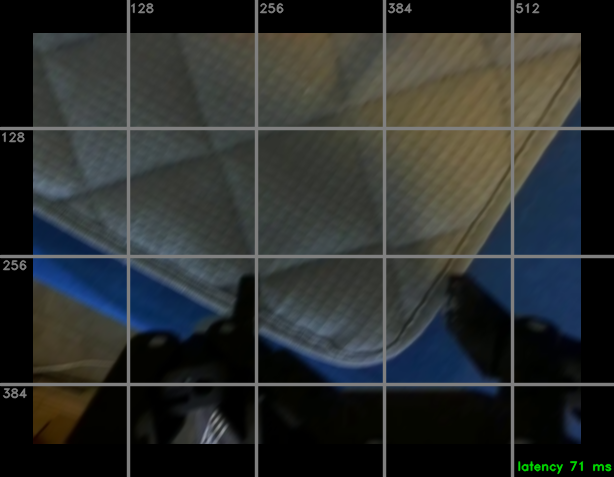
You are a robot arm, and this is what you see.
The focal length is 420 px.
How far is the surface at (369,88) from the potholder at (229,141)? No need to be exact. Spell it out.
Two inches
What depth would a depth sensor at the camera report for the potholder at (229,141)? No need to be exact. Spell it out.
Seven inches
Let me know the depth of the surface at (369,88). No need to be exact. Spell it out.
Six inches
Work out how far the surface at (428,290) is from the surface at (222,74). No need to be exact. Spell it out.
Five inches
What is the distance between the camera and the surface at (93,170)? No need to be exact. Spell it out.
Seven inches
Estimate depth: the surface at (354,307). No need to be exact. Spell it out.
Seven inches
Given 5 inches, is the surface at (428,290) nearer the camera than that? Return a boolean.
False
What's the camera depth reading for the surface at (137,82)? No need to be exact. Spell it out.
Six inches
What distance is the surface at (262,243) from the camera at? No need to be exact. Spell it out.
Seven inches
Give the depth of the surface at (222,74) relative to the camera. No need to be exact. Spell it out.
Six inches
